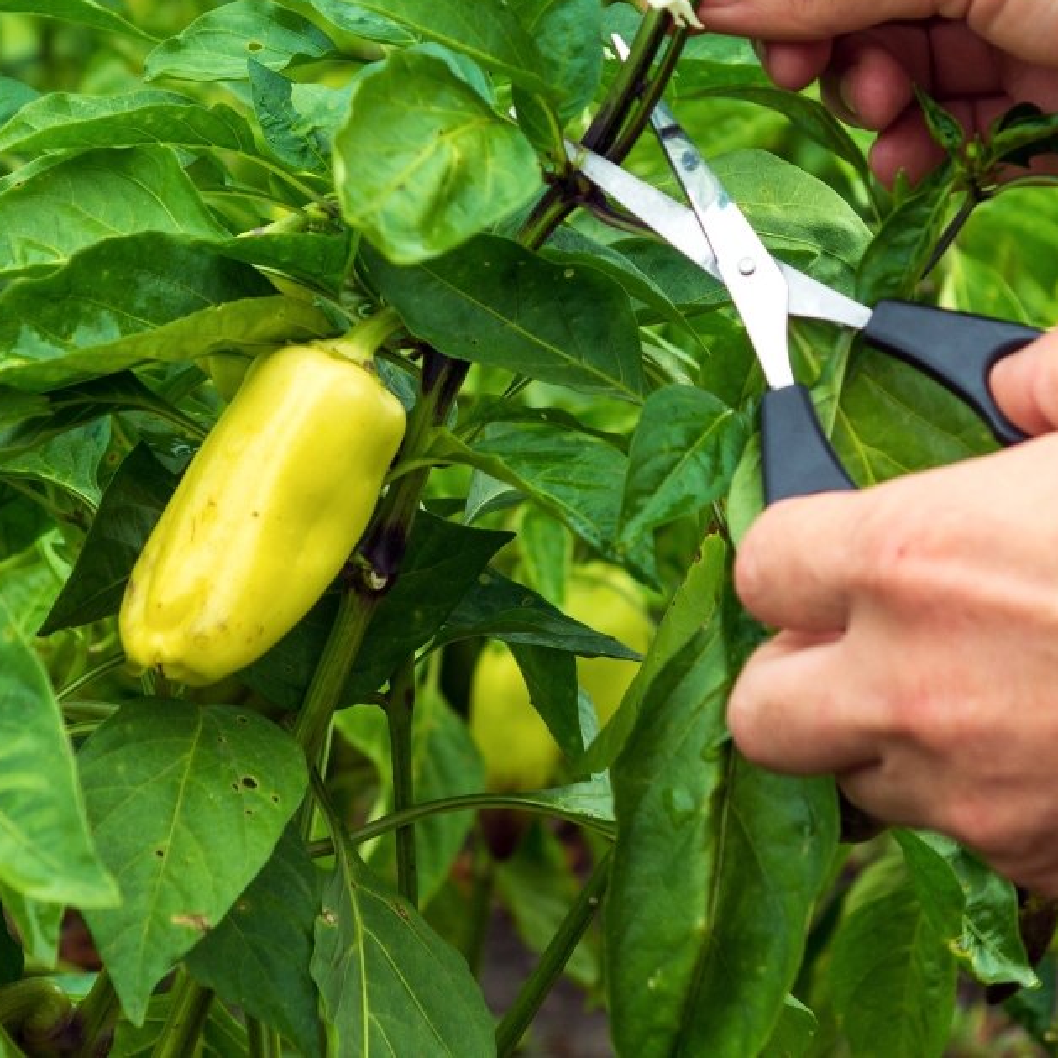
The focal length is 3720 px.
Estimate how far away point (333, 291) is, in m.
0.689
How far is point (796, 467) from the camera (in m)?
0.656
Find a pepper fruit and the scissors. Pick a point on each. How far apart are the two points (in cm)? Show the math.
Pepper fruit: at (266, 511), depth: about 65.8 cm
Scissors: at (803, 298), depth: about 68.9 cm
Gap across the image: about 10.4 cm
Depth gap = 68.9 - 65.8 = 3.1 cm
Straight-line distance = sqrt(gap across the image^2 + depth gap^2) = sqrt(10.4^2 + 3.1^2) = 10.9 cm
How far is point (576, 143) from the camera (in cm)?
69.3
